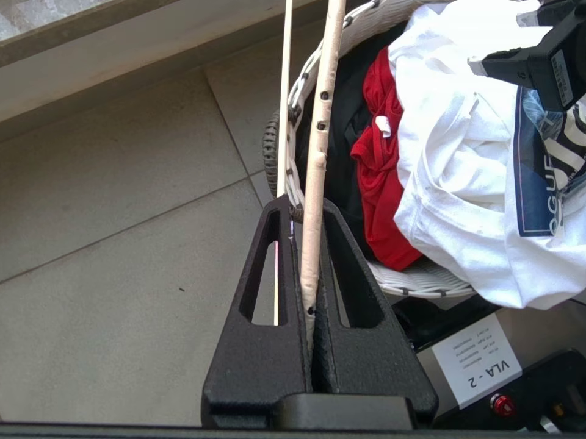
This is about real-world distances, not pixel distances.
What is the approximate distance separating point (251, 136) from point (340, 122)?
0.324 metres

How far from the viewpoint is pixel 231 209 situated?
0.754m

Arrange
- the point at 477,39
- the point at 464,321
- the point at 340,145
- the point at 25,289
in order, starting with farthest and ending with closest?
the point at 25,289, the point at 464,321, the point at 340,145, the point at 477,39

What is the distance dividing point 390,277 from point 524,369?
247 mm

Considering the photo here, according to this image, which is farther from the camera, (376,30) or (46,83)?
(46,83)

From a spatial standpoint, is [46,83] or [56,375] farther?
[56,375]

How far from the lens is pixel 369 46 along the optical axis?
0.516 metres

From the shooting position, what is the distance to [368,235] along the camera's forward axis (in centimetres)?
48.2

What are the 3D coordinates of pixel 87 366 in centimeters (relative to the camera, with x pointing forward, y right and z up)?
(70.2, -37.6, -27.0)

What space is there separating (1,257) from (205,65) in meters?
0.519

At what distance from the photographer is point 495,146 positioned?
1.215ft

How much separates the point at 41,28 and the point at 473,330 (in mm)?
672

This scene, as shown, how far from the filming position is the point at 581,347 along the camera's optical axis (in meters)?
0.572

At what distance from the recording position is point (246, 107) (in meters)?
0.765

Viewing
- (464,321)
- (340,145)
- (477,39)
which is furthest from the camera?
(464,321)

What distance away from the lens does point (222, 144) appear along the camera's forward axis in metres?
0.756

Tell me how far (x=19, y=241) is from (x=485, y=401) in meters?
0.798

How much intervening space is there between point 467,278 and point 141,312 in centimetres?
55.4

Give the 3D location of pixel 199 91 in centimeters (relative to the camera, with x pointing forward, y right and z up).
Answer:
(75.2, -17.8, 24.5)

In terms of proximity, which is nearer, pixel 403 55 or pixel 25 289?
pixel 403 55

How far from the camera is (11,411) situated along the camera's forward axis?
2.222 ft

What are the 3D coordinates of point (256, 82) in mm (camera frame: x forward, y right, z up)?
(768, -72, 266)

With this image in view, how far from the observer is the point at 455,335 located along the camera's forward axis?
0.548m
